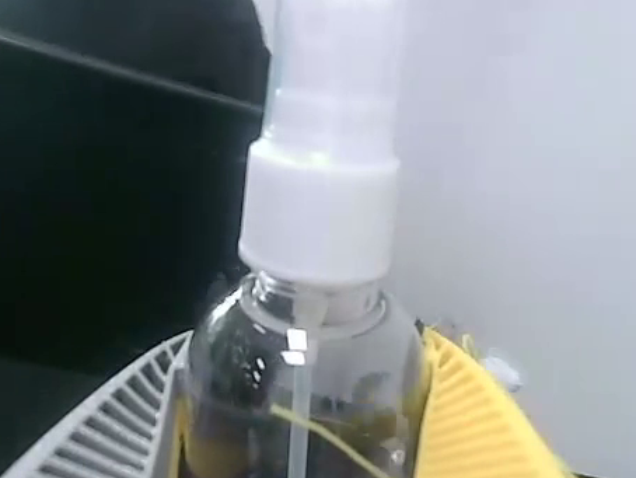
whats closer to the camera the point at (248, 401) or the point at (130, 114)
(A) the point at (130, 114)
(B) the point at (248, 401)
B
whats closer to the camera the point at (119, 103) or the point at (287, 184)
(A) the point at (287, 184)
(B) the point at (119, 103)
A
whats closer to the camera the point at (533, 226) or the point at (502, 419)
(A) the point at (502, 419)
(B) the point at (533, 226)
A
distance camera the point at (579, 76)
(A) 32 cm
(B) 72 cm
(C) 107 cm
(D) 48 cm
C
